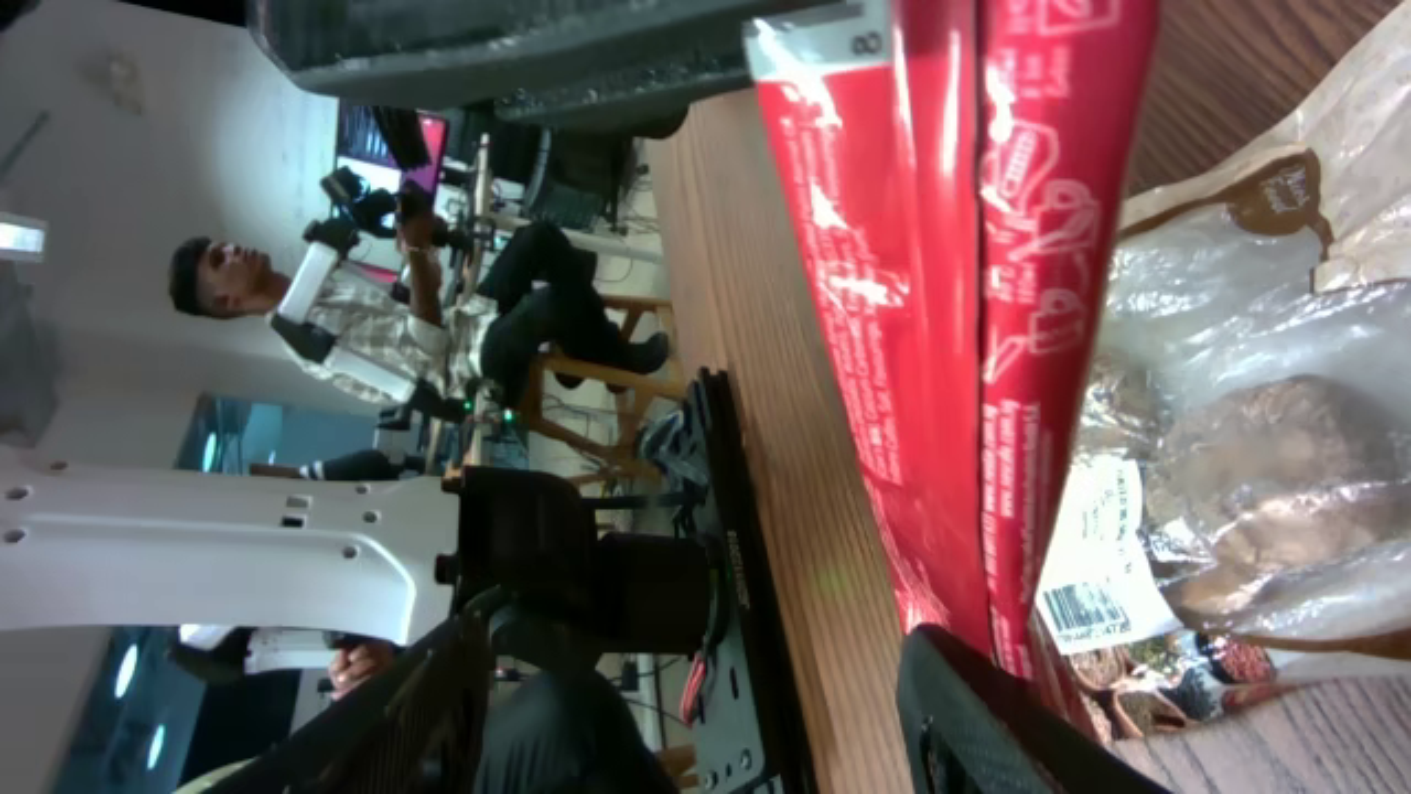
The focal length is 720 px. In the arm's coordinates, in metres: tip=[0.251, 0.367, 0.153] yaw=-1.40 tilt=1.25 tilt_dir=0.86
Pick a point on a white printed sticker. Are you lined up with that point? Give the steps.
White printed sticker: pixel (1105, 609)
Where the gripper would land if lowered vertically: (1290, 674)
Error right in the picture ≈ -0.032 m
Error up in the picture ≈ 0.016 m
Picture right, in the arm's axes = (cos(yaw), sin(yaw)) = (cos(-1.40), sin(-1.40)) = (0.170, -0.985)
Picture up, in the arm's axes = (-sin(yaw), cos(yaw)) = (0.985, 0.170)
Move = error right · picture right + error up · picture up = -0.032 · (0.170, -0.985) + 0.016 · (0.985, 0.170) = (0.010, 0.034) m
Goal = tip + move = (0.251, 0.367) + (0.010, 0.034) = (0.261, 0.401) m
Length of the move = √(0.010² + 0.034²) = 0.035 m
Lined up (within 0.02 m)? 0.035 ≥ 0.02, so no
